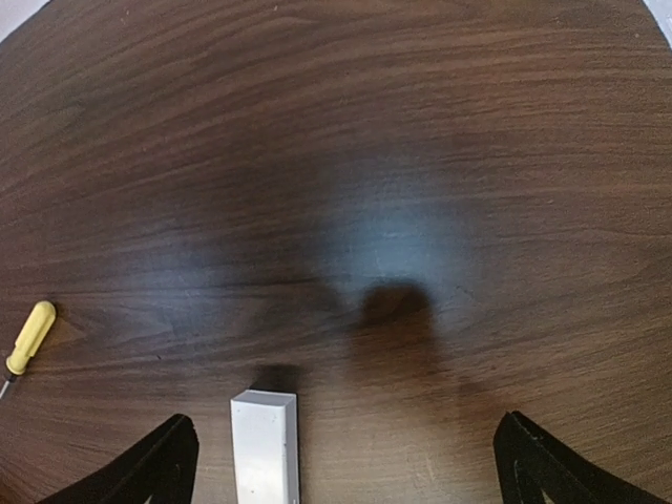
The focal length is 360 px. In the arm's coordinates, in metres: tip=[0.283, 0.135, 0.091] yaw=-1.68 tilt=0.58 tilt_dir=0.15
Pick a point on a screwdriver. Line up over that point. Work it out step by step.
Screwdriver: at (38, 324)
Spot straight below the gripper: (374, 378)
Offset right in the picture ≈ -0.245 m
Offset up in the picture ≈ 0.017 m
Picture right, in the arm's axes = (cos(yaw), sin(yaw)) = (cos(-1.68), sin(-1.68)) = (-0.109, -0.994)
Picture up, in the arm's axes = (-sin(yaw), cos(yaw)) = (0.994, -0.109)
Move = offset right · picture right + offset up · picture up = -0.245 · (-0.109, -0.994) + 0.017 · (0.994, -0.109) = (0.044, 0.242) m
Target = tip + move = (0.283, 0.135) + (0.044, 0.242) = (0.327, 0.377) m
Distance to move = √(0.044² + 0.242²) = 0.246 m
Lined up before the move (within 0.02 m)? 0.246 ≥ 0.02, so no
